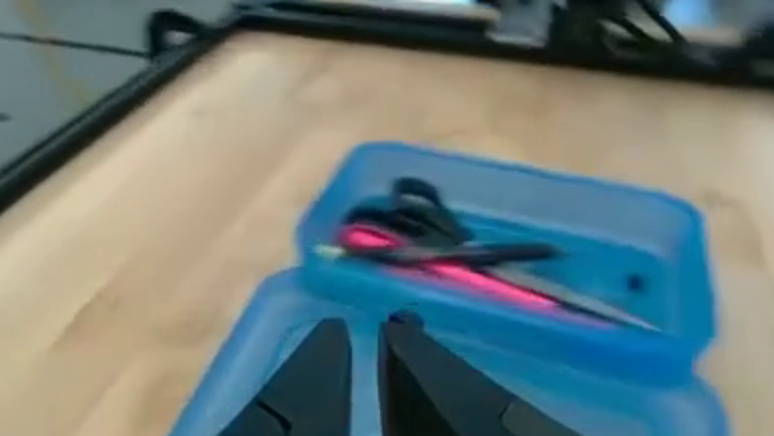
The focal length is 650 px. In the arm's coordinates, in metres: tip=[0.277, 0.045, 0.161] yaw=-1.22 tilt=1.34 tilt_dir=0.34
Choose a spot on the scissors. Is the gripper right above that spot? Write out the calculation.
Scissors: at (407, 218)
Where the gripper would land: below the picture
Offset right in the picture ≈ 0.066 m
Offset up in the picture ≈ 0.277 m
Picture right, in the arm's axes = (cos(yaw), sin(yaw)) = (cos(-1.22), sin(-1.22)) = (0.344, -0.939)
Picture up, in the arm's axes = (-sin(yaw), cos(yaw)) = (0.939, 0.344)
Move = offset right × picture right + offset up × picture up = 0.066 × (0.344, -0.939) + 0.277 × (0.939, 0.344) = (0.283, 0.033) m
Goal = tip + move = (0.277, 0.045) + (0.283, 0.033) = (0.560, 0.078) m
Distance to move = √(0.283² + 0.033²) = 0.285 m
Lined up (within 0.02 m)? 0.285 ≥ 0.02, so no
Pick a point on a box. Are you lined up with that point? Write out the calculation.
Box: at (662, 238)
Where the gripper would land: below the picture
Offset right in the picture ≈ 0.217 m
Offset up in the picture ≈ 0.243 m
Picture right, in the arm's axes = (cos(yaw), sin(yaw)) = (cos(-1.22), sin(-1.22)) = (0.344, -0.939)
Picture up, in the arm's axes = (-sin(yaw), cos(yaw)) = (0.939, 0.344)
Move = offset right × picture right + offset up × picture up = 0.217 × (0.344, -0.939) + 0.243 × (0.939, 0.344) = (0.303, -0.120) m
Goal = tip + move = (0.277, 0.045) + (0.303, -0.120) = (0.580, -0.075) m
Distance to move = √(0.303² + (-0.120)²) = 0.326 m
Lined up (within 0.02 m)? 0.326 ≥ 0.02, so no
